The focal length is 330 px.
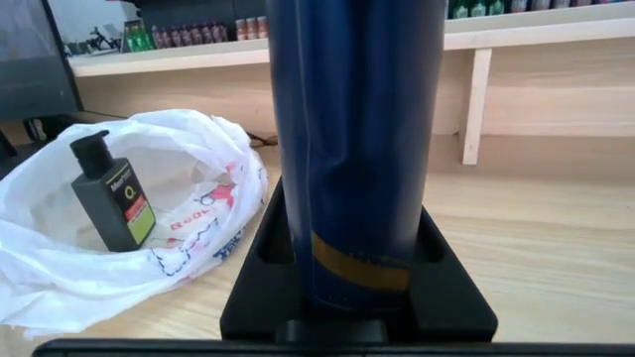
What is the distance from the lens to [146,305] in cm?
31.2

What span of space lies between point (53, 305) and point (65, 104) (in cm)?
45.7

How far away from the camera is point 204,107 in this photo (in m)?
0.68

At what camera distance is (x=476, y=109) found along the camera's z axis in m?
0.41

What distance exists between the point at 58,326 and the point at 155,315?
0.07m

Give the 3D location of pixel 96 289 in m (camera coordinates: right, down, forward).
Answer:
(-0.207, 0.104, 0.305)

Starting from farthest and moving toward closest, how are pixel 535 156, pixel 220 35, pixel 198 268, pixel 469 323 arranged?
1. pixel 220 35
2. pixel 535 156
3. pixel 198 268
4. pixel 469 323

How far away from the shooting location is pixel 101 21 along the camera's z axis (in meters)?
3.52

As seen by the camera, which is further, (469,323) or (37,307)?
(37,307)

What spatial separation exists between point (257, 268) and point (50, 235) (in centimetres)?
41.8

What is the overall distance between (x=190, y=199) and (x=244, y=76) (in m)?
0.27

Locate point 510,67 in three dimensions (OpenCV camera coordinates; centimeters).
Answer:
(27.0, -15.4, 44.7)

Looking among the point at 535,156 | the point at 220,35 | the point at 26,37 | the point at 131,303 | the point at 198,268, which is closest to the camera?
the point at 131,303

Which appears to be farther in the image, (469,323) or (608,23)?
(608,23)

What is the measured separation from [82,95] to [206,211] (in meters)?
0.58

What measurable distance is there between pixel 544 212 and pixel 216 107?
1.908ft

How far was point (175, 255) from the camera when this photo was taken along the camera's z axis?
0.32 meters

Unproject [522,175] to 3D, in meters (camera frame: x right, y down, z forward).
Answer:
(0.264, -0.005, 0.412)

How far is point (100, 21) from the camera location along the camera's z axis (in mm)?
3525

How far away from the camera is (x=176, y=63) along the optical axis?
516 millimetres

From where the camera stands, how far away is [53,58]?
0.57 metres

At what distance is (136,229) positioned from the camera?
1.256ft

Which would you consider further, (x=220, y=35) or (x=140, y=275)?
(x=220, y=35)
